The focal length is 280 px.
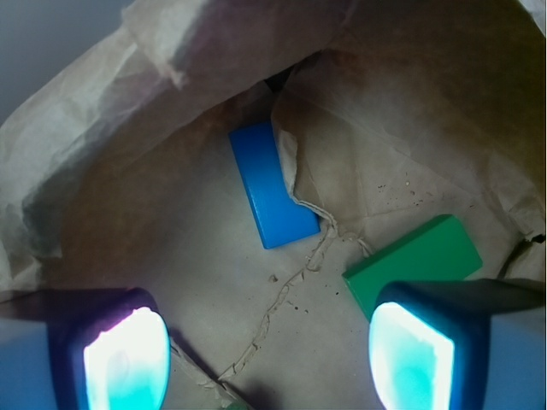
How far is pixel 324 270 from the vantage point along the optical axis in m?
0.147

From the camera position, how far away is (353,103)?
0.135m

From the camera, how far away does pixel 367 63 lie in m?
0.121

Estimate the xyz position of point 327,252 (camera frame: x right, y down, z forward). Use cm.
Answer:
(3.5, 2.3, 14.7)

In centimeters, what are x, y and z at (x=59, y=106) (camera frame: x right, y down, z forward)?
(-3.7, -1.9, 4.9)

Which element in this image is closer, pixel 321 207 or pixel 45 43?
pixel 321 207

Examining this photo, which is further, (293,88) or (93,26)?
(93,26)

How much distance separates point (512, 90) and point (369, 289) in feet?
0.319

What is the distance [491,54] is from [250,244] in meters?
0.128

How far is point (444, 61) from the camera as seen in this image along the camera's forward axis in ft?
0.337

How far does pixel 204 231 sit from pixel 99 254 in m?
0.052

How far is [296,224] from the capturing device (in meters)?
0.134

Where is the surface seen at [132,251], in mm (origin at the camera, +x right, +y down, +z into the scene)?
(-67, 22, 145)

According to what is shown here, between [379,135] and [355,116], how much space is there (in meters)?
0.016

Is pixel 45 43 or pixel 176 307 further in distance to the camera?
pixel 45 43

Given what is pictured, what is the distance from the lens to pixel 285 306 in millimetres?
148

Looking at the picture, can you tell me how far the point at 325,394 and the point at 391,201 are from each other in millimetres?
106

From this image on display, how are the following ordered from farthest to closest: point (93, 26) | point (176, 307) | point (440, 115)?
1. point (93, 26)
2. point (176, 307)
3. point (440, 115)

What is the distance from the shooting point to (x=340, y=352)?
0.143 metres

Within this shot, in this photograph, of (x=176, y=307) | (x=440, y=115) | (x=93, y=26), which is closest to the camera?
(x=440, y=115)

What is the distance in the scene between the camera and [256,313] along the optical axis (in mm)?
149

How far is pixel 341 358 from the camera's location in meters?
0.143
